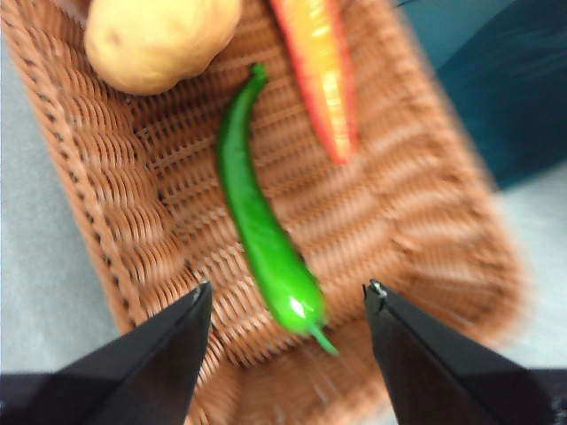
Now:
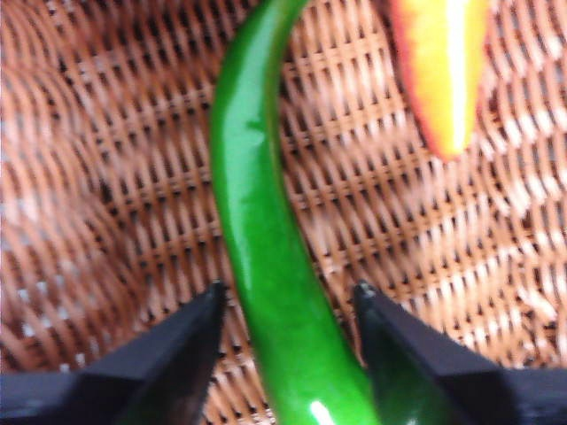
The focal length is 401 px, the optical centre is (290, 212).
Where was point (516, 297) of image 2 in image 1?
[389, 239]
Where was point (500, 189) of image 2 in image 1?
[372, 181]
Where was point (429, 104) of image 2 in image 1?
[324, 137]
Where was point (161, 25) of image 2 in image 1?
[186, 106]
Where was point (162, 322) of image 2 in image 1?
on the gripper
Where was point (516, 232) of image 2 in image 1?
[383, 202]
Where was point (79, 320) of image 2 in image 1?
[157, 251]
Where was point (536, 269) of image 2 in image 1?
[396, 221]
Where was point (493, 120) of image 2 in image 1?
[363, 144]
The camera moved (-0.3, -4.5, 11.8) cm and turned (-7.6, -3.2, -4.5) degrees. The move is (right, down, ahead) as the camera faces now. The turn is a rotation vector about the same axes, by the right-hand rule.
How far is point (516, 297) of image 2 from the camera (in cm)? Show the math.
Same point in image 1: (389, 239)
Lens distortion: small
Without the rotation = (389, 239) rotated by (7.6, 3.2, 4.5) degrees = (413, 194)
Disparity in x = 413 − 516 = -103 px
Pixels from centre = 413 − 290 = 123 px
Depth = (focal length × move right − pixels from centre × move ahead) ÷ disparity = (401 × (-0.3) − 123 × 11.8) ÷ (-103) = (-120.3 − 1451.4) ÷ (-103) = -1571.7 ÷ (-103) = 15.3 cm
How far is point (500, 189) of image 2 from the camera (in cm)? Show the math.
Same point in image 1: (372, 181)
Lens distortion: small
Without the rotation = (372, 181) rotated by (7.6, 3.2, 4.5) degrees = (402, 134)
Disparity in x = 402 − 500 = -98 px
Pixels from centre = 402 − 290 = 112 px
Depth = (focal length × move right − pixels from centre × move ahead) ÷ disparity = (401 × (-0.3) − 112 × 11.8) ÷ (-98) = (-120.3 − 1321.6) ÷ (-98) = -1441.9 ÷ (-98) = 14.7 cm
